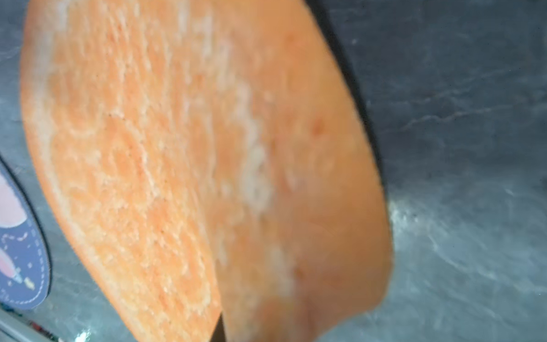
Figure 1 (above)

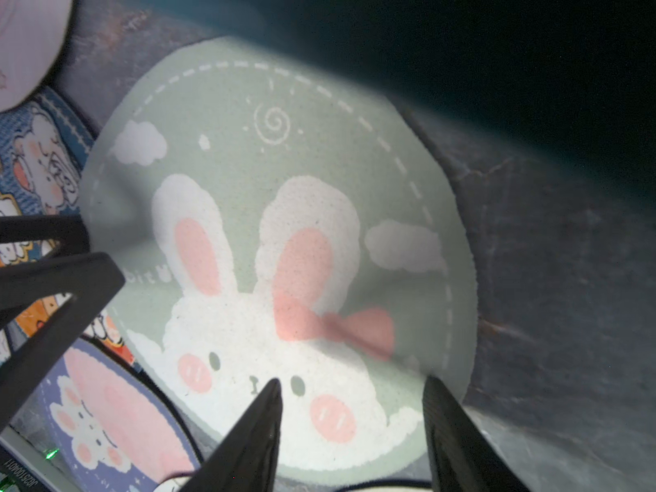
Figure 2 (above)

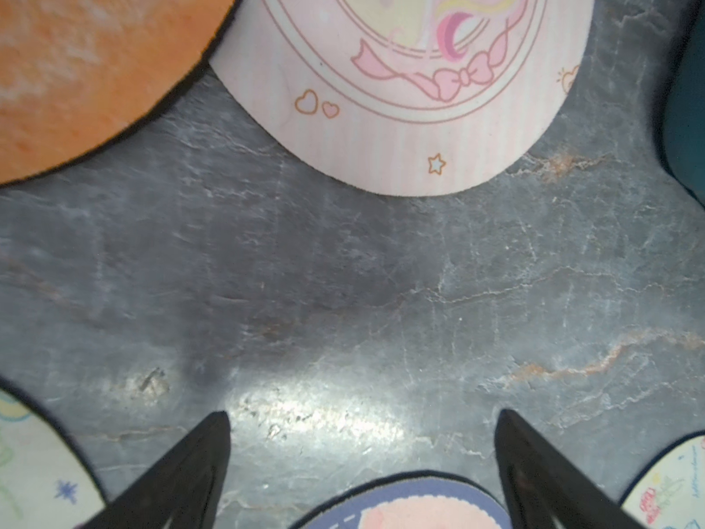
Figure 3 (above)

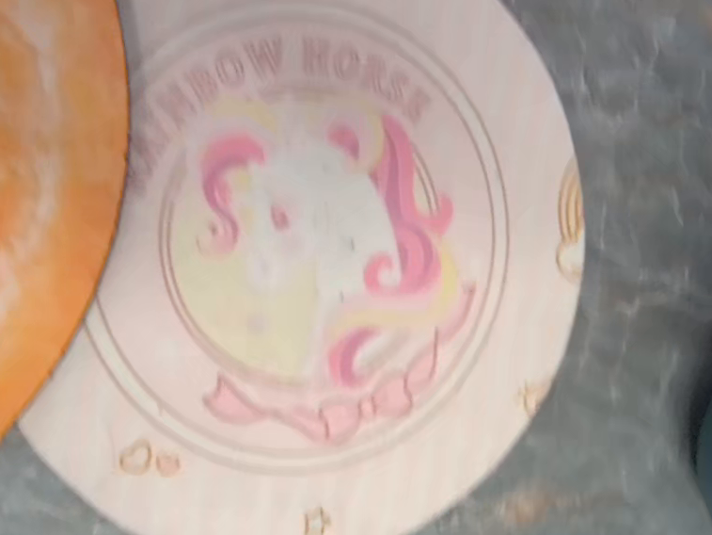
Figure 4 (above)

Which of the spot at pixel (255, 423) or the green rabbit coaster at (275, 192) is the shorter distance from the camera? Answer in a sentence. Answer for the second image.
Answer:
Looking at the spot at pixel (255, 423) and the green rabbit coaster at (275, 192), the camera sits closer to the spot at pixel (255, 423).
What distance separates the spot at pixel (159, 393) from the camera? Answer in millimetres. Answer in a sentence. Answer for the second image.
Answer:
The estimated depth of the spot at pixel (159, 393) from the camera is 165 mm.
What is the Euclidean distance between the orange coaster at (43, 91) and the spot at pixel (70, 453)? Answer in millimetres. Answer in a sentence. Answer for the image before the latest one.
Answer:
From the orange coaster at (43, 91) to the spot at pixel (70, 453) it is 106 mm.
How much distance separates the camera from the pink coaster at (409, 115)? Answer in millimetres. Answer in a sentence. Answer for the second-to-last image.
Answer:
Relative to the camera, the pink coaster at (409, 115) sits at a depth of 117 mm.
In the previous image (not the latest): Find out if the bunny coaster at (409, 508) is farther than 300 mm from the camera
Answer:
no
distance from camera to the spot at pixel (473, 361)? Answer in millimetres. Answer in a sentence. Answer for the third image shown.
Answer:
The distance from the camera to the spot at pixel (473, 361) is 145 mm.
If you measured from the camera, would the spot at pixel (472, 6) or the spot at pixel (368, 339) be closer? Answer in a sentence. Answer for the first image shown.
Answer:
When the spot at pixel (472, 6) and the spot at pixel (368, 339) are compared by distance to the camera, the closer is the spot at pixel (472, 6).
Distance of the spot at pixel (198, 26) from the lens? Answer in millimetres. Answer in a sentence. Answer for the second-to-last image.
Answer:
The camera depth at the spot at pixel (198, 26) is 87 mm.
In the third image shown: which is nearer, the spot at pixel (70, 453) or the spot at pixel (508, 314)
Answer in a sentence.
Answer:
When the spot at pixel (70, 453) and the spot at pixel (508, 314) are compared by distance to the camera, the closer is the spot at pixel (70, 453).
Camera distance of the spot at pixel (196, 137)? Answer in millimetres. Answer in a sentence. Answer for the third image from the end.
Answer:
Along the camera's viewing axis, the spot at pixel (196, 137) is 107 mm out.
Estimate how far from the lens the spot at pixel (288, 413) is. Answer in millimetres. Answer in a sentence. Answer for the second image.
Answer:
The distance between the lens and the spot at pixel (288, 413) is 125 mm.
